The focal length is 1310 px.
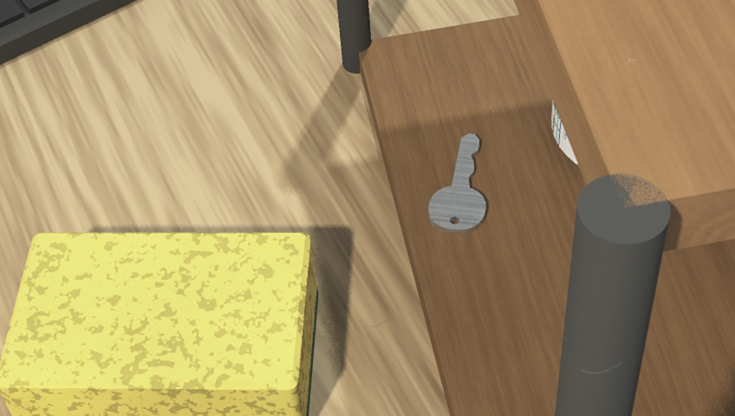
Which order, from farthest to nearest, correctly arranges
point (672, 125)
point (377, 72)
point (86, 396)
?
point (377, 72)
point (86, 396)
point (672, 125)

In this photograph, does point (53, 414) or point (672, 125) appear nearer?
point (672, 125)

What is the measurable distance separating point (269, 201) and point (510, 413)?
0.501 feet

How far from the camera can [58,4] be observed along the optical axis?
2.109 feet

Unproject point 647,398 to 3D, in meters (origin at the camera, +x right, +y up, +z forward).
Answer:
(0.103, -0.070, 0.483)

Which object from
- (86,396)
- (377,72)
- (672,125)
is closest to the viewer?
(672,125)

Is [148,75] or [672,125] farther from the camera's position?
[148,75]

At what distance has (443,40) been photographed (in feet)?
2.009

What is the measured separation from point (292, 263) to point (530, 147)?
12.8 centimetres

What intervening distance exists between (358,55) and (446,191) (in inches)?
3.84

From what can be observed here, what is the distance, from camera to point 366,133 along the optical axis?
0.596 meters

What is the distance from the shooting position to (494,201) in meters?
0.548

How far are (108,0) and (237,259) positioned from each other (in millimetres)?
207

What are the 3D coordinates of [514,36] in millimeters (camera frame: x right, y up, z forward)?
(68, 80, 611)

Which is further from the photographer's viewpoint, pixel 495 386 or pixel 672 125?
pixel 495 386

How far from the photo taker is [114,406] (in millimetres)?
480

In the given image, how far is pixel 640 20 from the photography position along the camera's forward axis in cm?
23.4

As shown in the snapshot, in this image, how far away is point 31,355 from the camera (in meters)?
0.479

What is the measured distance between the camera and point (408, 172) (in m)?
0.561

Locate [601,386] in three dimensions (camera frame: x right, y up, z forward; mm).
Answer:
(41, -32, 233)

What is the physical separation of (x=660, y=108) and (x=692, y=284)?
31.0 centimetres

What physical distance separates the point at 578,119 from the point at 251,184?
1.199 feet

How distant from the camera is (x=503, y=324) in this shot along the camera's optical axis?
0.508 meters
